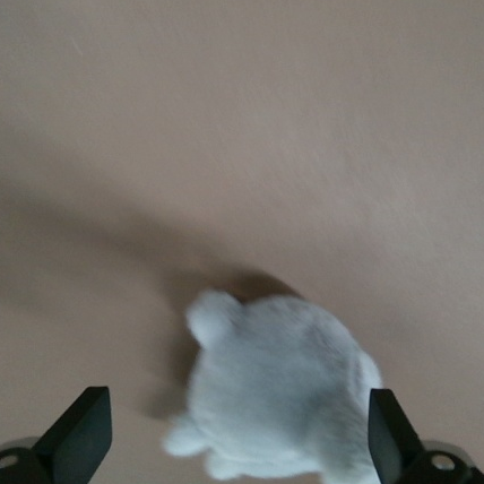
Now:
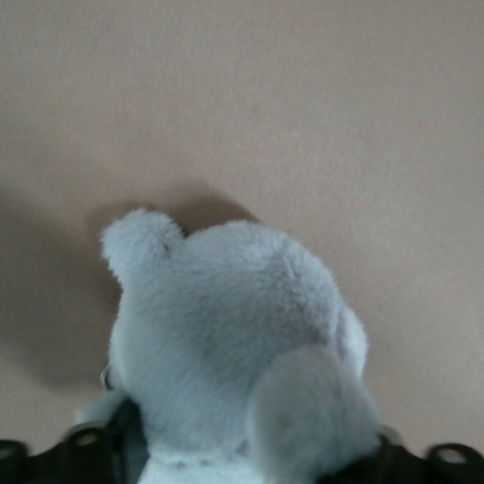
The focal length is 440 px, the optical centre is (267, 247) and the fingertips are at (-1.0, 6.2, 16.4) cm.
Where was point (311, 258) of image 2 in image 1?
[333, 323]
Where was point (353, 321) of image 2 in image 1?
[366, 362]
